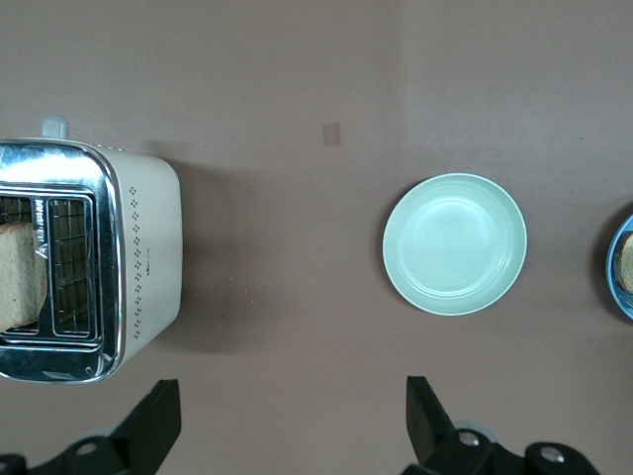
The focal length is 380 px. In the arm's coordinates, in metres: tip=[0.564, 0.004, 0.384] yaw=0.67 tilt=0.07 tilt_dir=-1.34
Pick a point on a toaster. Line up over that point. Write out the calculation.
Toaster: pixel (102, 208)
Where the gripper would land: (320, 244)
Offset right in the image ≈ -0.203 m
Offset up in the image ≈ 0.069 m
Image right, in the arm's axes = (cos(yaw), sin(yaw)) = (cos(0.67), sin(0.67)) = (0.784, 0.621)
Image up, in the arm's axes = (-sin(yaw), cos(yaw)) = (-0.621, 0.784)
Move = offset right · image right + offset up · image up = -0.203 · (0.784, 0.621) + 0.069 · (-0.621, 0.784) = (-0.202, -0.072) m
Goal = tip + move = (0.564, 0.004) + (-0.202, -0.072) = (0.362, -0.068) m
Length of the move = √((-0.202)² + (-0.072)²) = 0.214 m
Already lined up (within 0.02 m)? 0.214 ≥ 0.02, so no
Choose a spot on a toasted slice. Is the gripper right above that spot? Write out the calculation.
Toasted slice: pixel (23, 267)
Where the gripper would land: (320, 244)
Offset right in the image ≈ -0.289 m
Offset up in the image ≈ 0.012 m (measured parallel to the ground, though from here the point appears below the landing spot)
Image right, in the arm's axes = (cos(yaw), sin(yaw)) = (cos(0.67), sin(0.67)) = (0.784, 0.621)
Image up, in the arm's axes = (-sin(yaw), cos(yaw)) = (-0.621, 0.784)
Move = offset right · image right + offset up · image up = -0.289 · (0.784, 0.621) + 0.012 · (-0.621, 0.784) = (-0.234, -0.170) m
Goal = tip + move = (0.564, 0.004) + (-0.234, -0.170) = (0.330, -0.166) m
Length of the move = √((-0.234)² + (-0.170)²) = 0.289 m
Lined up (within 0.02 m)? 0.289 ≥ 0.02, so no
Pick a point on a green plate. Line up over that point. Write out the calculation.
Green plate: pixel (456, 235)
Where the gripper would land: (320, 244)
Offset right in the image ≈ 0.193 m
Offset up in the image ≈ 0.010 m
Image right, in the arm's axes = (cos(yaw), sin(yaw)) = (cos(0.67), sin(0.67)) = (0.784, 0.621)
Image up, in the arm's axes = (-sin(yaw), cos(yaw)) = (-0.621, 0.784)
Move = offset right · image right + offset up · image up = 0.193 · (0.784, 0.621) + 0.010 · (-0.621, 0.784) = (0.145, 0.128) m
Goal = tip + move = (0.564, 0.004) + (0.145, 0.128) = (0.709, 0.132) m
Length of the move = √(0.145² + 0.128²) = 0.193 m
Already lined up (within 0.02 m)? 0.193 ≥ 0.02, so no
